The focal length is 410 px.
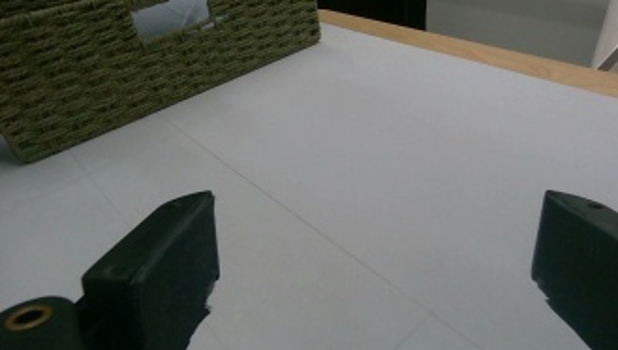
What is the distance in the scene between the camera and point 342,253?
0.264 m

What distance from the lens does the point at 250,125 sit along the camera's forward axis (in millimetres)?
410

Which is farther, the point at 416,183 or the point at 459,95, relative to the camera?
the point at 459,95

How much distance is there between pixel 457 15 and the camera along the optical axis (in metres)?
1.819

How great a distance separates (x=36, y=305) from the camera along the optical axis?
67 millimetres

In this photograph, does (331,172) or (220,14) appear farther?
(220,14)

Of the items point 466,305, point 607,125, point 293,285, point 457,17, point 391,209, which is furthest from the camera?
point 457,17

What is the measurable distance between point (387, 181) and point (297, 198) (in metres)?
0.071

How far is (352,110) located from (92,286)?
1.183 ft

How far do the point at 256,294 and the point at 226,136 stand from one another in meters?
0.191

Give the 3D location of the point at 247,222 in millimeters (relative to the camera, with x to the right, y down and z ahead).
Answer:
(-44, 35, 300)

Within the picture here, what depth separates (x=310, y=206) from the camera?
1.000 ft

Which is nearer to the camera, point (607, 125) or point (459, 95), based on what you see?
point (607, 125)

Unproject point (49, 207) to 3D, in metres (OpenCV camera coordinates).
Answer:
(-0.211, 0.027, 0.347)

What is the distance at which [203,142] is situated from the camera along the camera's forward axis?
396mm

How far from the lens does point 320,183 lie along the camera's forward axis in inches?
12.72

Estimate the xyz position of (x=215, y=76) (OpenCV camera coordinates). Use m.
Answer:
(-0.107, -0.114, 0.485)

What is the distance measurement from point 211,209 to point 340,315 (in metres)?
0.154

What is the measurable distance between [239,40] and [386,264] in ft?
1.131

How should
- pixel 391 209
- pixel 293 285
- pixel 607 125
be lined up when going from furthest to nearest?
pixel 607 125
pixel 391 209
pixel 293 285

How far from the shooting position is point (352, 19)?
0.680m

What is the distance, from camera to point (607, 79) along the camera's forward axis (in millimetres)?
431

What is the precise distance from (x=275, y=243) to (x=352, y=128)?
0.148m
